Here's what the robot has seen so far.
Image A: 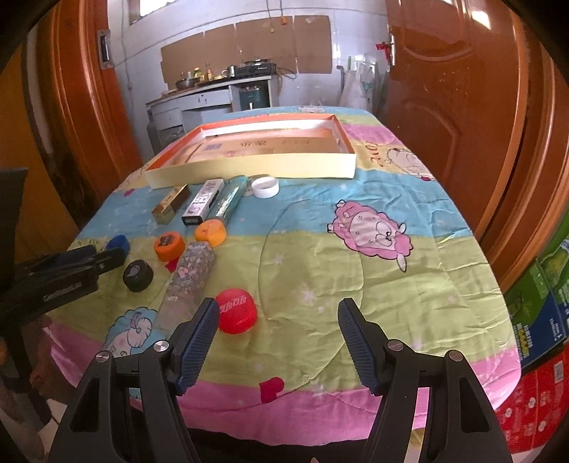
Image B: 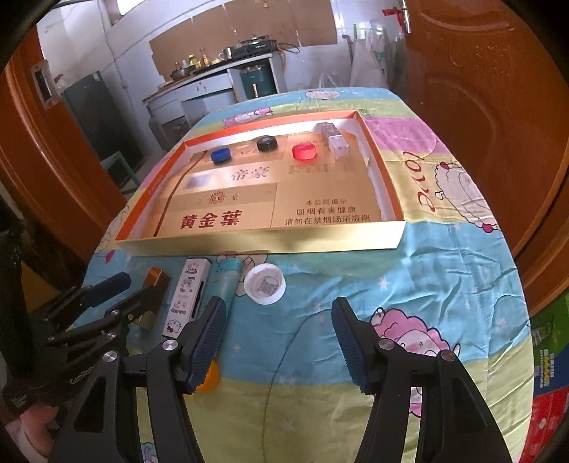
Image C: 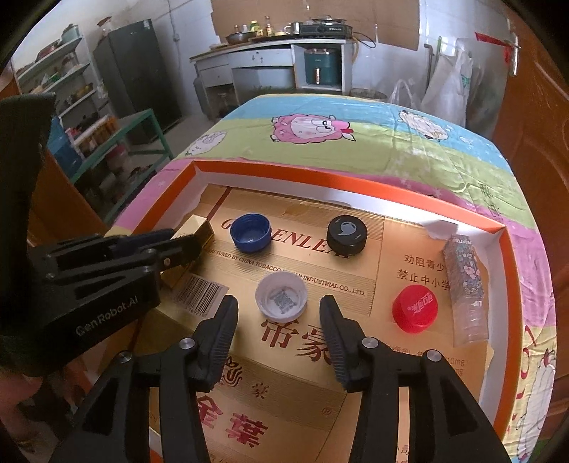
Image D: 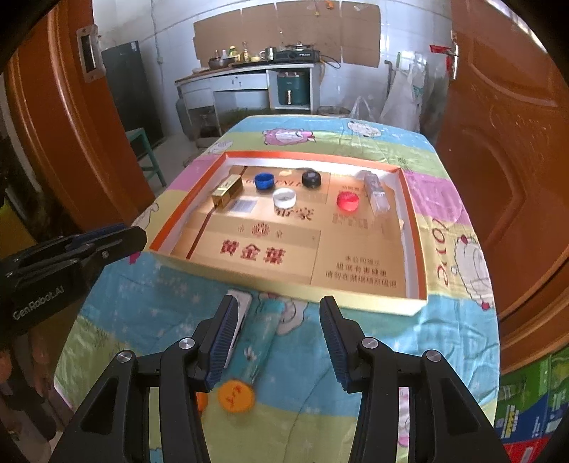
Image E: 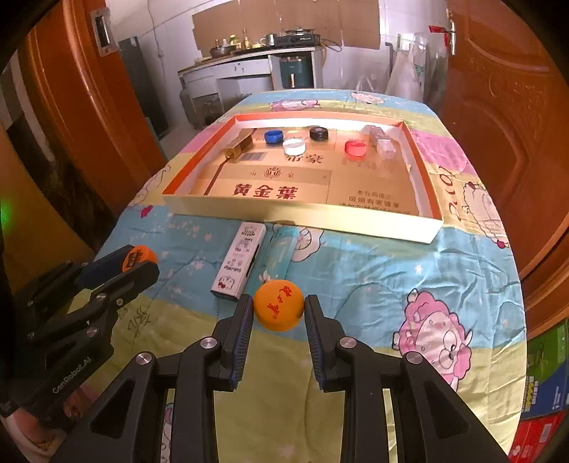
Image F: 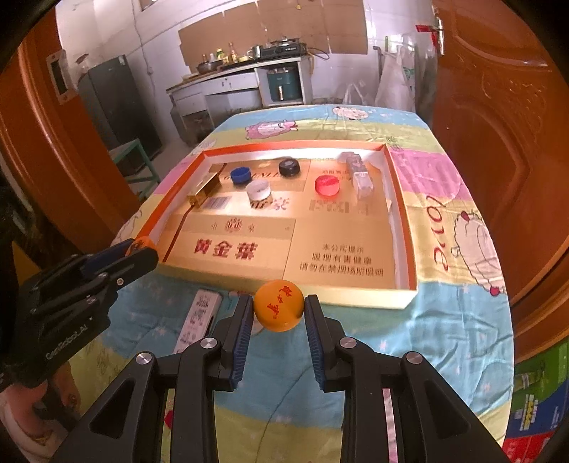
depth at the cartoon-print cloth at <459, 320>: 13.8 cm
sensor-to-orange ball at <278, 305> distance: 11.7 cm
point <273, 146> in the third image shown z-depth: 25.7 cm
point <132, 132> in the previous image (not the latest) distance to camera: 26.1 cm
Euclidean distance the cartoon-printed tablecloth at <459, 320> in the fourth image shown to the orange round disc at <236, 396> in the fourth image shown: 23.5 cm
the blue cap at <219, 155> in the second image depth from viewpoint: 29.3 cm
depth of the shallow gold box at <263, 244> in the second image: 17.7 cm
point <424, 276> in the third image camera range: 13.2 cm
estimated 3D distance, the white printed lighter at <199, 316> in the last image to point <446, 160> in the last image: 42.9 cm
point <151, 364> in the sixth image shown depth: 5.7 cm
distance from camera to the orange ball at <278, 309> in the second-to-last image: 11.4 cm
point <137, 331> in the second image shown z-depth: 16.9 cm
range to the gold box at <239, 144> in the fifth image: 29.5 cm
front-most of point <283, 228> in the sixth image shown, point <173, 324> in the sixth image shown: point <173, 324> in the sixth image shown
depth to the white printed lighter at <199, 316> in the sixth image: 18.0 cm
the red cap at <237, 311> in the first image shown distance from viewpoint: 13.2 cm
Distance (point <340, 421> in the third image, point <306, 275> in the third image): 9.6 cm
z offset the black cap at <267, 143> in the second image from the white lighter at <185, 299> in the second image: 12.2 cm
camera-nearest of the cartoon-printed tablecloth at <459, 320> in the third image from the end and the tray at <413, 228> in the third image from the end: the cartoon-printed tablecloth
